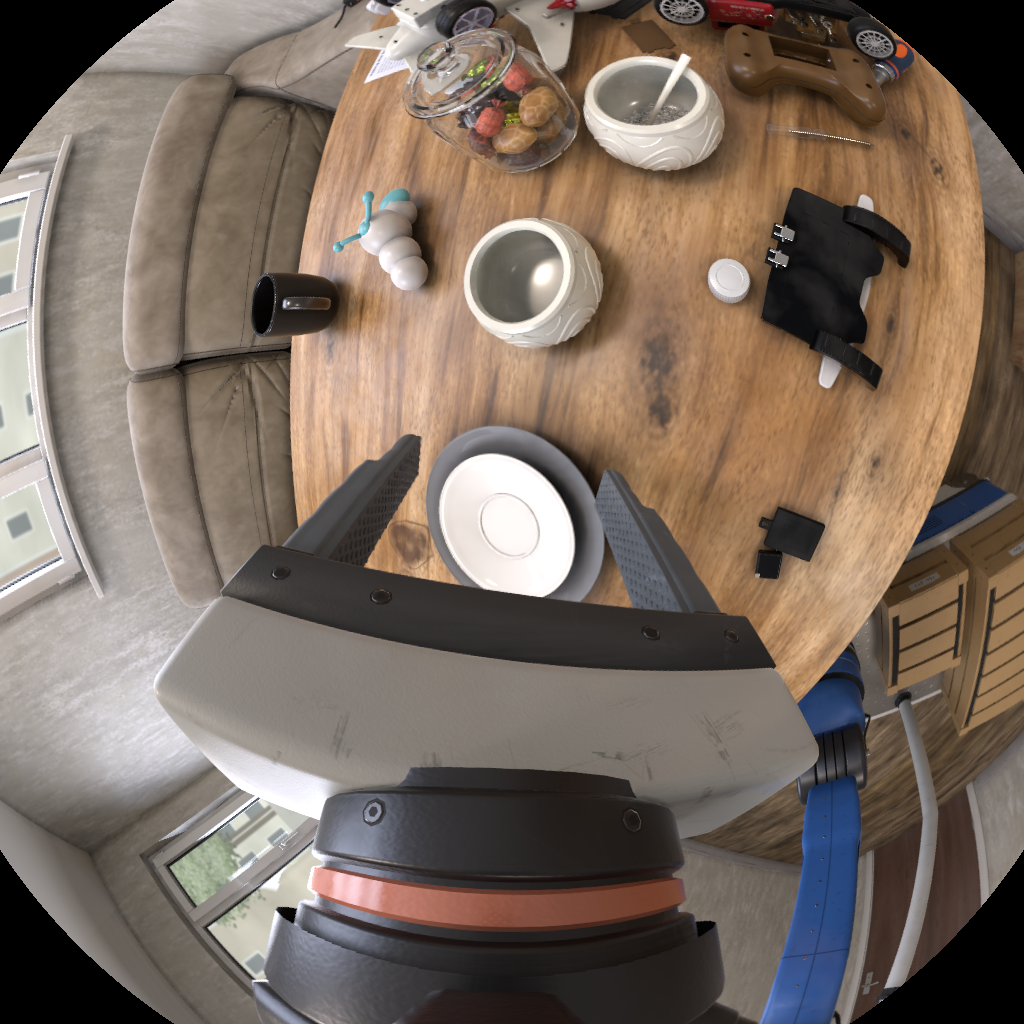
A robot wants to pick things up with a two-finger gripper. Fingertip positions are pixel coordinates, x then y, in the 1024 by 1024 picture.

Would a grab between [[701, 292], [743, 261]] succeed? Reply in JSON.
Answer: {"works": true}

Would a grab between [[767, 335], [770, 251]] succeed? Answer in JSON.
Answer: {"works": false, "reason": "misses"}

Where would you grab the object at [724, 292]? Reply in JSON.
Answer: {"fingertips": [[702, 296], [751, 269]]}

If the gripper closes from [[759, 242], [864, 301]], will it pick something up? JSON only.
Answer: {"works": true}

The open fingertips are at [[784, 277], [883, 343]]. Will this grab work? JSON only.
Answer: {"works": false, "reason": "finger_hits_object"}

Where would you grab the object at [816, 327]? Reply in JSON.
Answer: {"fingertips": [[758, 243], [864, 298]]}

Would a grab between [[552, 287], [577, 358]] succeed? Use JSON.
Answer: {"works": true}

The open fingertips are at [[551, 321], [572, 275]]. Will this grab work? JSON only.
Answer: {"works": false, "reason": "too_narrow"}

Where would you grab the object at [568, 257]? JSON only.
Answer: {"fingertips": [[507, 354], [528, 311]]}

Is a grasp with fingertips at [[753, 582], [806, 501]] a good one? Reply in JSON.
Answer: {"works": true}

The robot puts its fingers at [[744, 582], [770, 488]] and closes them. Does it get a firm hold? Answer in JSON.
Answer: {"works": false, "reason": "slips"}

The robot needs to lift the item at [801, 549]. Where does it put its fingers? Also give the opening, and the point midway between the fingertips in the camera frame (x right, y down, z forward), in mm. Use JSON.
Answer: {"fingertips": [[740, 564], [834, 522]], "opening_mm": 90, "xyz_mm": [222, 26, 240]}

